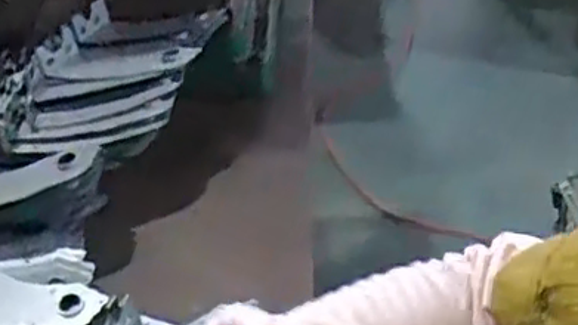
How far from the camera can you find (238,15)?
1363 millimetres

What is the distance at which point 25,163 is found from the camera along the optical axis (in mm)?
948

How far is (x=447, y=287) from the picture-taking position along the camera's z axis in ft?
1.197

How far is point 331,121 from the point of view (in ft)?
7.877

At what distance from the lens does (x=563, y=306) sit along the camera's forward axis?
31.6cm

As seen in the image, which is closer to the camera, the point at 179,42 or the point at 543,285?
the point at 543,285

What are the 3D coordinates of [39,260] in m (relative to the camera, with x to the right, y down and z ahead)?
(-0.255, 0.101, 0.909)

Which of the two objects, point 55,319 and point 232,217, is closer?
point 55,319

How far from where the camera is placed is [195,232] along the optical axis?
1.043 meters

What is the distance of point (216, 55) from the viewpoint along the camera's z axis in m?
1.094

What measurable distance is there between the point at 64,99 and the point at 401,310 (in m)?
0.728

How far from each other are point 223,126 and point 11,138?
0.876 feet

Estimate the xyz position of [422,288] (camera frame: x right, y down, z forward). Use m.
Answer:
(0.055, 0.053, 0.363)

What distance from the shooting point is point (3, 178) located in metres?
0.930

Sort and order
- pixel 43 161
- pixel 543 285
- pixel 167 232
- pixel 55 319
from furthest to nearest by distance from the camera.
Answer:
1. pixel 167 232
2. pixel 43 161
3. pixel 55 319
4. pixel 543 285

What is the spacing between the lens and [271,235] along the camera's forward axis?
1122 millimetres

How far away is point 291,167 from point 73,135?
0.342m

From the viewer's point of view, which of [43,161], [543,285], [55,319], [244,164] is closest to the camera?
[543,285]

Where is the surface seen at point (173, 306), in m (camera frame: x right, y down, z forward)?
(-0.121, 0.152, 0.930)

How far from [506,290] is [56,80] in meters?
0.789

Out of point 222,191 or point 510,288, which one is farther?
point 222,191

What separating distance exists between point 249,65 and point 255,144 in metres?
0.103

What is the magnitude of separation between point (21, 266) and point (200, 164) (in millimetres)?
277
